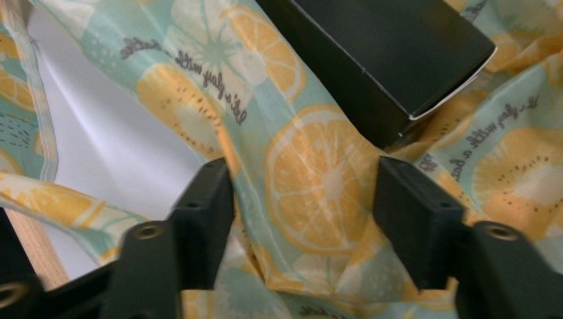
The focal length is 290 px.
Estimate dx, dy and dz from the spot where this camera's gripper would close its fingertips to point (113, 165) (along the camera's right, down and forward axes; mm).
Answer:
(-83, -4, 14)

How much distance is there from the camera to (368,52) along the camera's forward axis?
96 millimetres

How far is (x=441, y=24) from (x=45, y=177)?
169mm

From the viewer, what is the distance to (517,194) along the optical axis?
9.3 centimetres

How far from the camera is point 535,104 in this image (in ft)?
0.313

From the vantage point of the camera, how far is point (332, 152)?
0.276 feet

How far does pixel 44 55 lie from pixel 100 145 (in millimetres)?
60

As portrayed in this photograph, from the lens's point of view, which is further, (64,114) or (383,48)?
(64,114)

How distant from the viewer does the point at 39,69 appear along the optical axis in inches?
5.49

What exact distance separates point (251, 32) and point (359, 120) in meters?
0.044

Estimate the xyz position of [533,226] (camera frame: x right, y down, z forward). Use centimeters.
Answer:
(7.9, 2.1, 8.9)

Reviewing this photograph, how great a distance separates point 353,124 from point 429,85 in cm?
2.7

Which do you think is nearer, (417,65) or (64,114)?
(417,65)

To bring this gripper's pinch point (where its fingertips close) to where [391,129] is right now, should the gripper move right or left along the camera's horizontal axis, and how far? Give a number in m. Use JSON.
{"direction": "right", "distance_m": 0.025}

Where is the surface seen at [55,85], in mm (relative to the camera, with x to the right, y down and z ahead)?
(-109, -35, 138)

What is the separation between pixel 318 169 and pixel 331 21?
0.053m

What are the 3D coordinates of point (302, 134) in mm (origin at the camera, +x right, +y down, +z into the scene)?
(6, -7, 81)

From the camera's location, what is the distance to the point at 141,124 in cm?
13.4

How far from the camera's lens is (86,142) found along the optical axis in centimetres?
12.9

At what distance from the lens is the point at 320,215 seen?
8.9 centimetres

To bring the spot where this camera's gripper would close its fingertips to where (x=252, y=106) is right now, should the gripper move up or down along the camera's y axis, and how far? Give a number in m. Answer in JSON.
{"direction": "up", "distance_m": 0.021}

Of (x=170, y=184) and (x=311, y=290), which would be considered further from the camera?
(x=170, y=184)

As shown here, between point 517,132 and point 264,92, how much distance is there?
0.085 meters

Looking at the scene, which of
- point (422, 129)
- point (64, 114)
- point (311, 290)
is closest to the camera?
point (311, 290)

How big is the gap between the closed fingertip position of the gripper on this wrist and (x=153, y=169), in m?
0.067

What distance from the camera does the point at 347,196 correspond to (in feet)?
0.276

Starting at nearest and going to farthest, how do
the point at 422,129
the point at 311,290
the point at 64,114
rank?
the point at 311,290, the point at 422,129, the point at 64,114
